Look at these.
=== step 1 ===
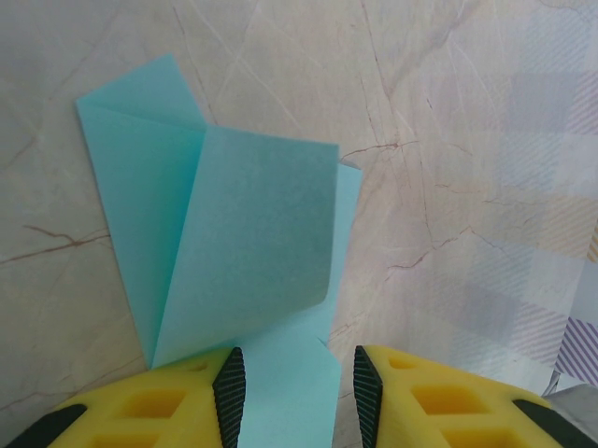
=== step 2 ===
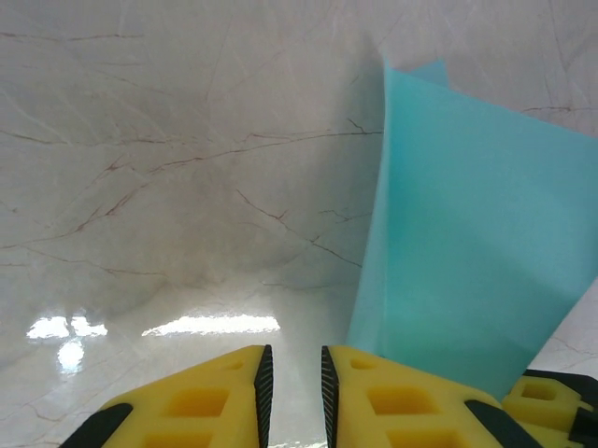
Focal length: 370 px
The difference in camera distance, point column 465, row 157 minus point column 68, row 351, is 2.7 centimetres.
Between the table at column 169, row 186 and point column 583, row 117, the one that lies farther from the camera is point column 583, row 117.
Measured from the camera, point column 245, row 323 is 12.2 centimetres away.
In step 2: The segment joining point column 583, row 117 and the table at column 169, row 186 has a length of 17.0 centimetres.
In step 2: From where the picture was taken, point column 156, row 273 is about 10.8 centimetres away.
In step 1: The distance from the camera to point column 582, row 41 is 23.8 centimetres.
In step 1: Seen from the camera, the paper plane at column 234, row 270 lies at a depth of 8.3 centimetres.
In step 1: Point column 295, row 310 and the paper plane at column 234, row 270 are 2.7 centimetres apart.
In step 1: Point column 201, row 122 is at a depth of 7.3 centimetres.
